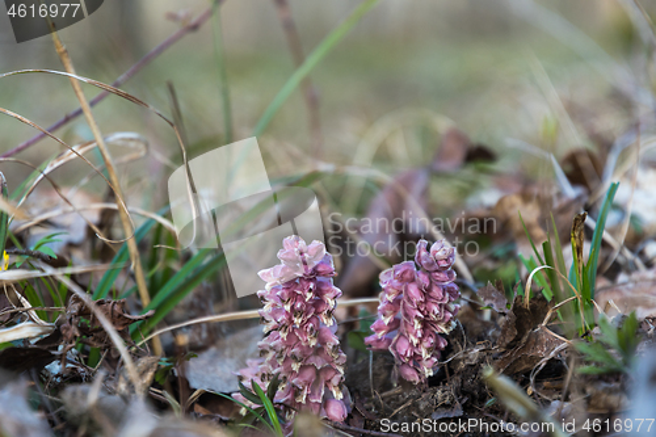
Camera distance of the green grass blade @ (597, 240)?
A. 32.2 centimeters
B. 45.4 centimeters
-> A.
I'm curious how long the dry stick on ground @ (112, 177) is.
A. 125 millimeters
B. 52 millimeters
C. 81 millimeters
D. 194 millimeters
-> D.
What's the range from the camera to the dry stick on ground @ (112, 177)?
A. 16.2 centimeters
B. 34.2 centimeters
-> B.
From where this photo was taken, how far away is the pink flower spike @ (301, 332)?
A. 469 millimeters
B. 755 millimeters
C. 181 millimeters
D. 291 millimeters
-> D.
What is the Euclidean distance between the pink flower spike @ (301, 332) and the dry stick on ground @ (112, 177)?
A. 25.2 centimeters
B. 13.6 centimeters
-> B.
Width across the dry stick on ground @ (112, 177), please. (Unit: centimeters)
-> 0.4 centimeters
